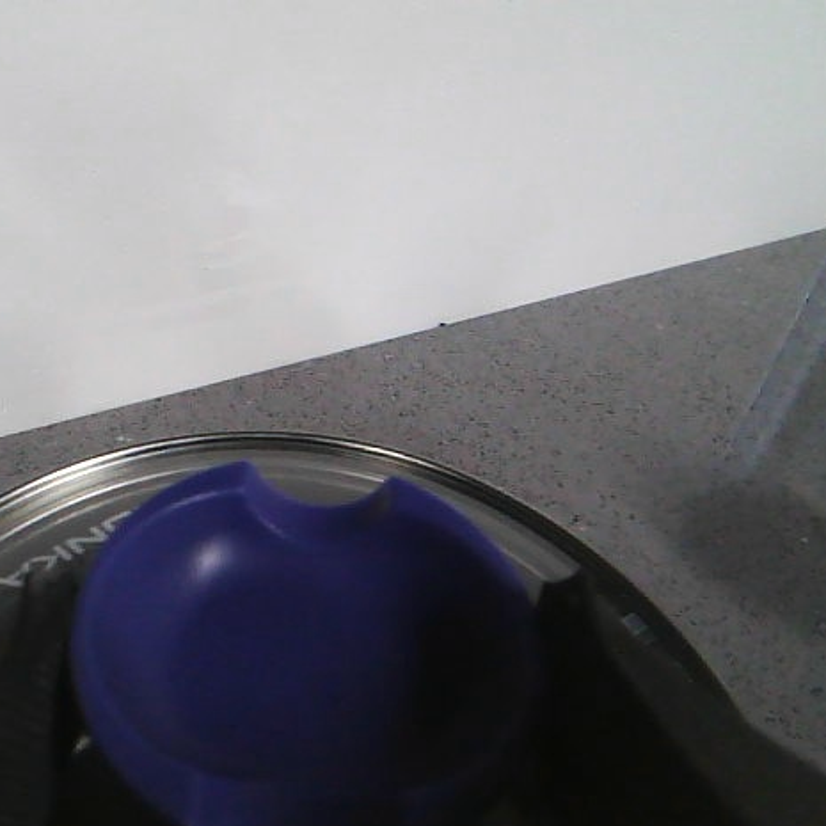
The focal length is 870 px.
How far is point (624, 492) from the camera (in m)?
0.418
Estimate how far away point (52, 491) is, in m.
0.187
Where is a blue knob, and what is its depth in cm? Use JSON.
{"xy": [306, 675], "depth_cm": 11.8}
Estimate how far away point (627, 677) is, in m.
0.092
